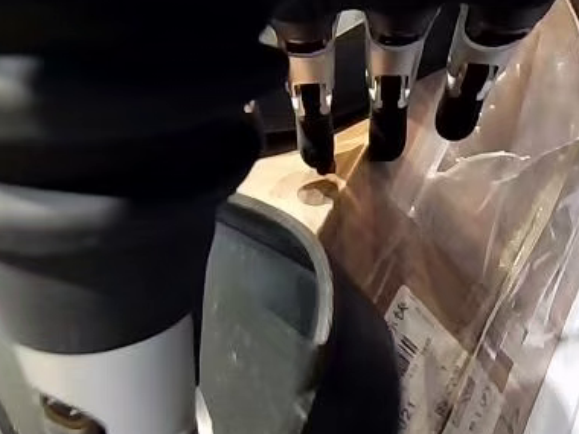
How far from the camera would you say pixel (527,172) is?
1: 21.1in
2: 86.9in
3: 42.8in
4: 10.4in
4
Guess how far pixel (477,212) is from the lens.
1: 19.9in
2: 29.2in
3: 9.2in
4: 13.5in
3
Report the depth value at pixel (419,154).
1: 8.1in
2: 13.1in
1
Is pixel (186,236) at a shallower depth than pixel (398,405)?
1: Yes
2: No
1
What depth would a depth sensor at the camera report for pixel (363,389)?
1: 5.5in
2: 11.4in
1
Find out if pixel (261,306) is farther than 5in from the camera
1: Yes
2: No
1
